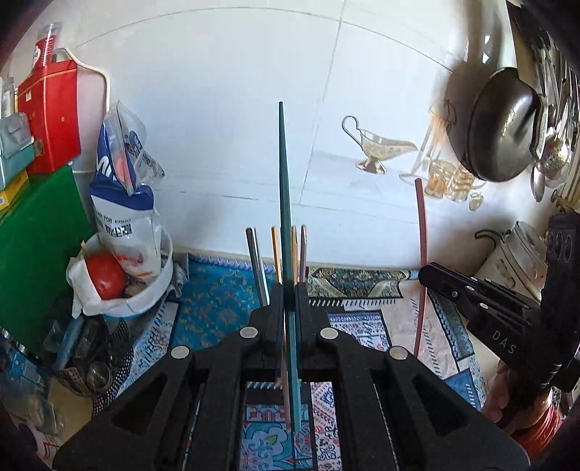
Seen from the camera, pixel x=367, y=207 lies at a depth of 37.5 cm.
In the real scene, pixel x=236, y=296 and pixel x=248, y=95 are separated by 34.7 cm, point to point.
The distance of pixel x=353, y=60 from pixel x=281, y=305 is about 30.4 cm.
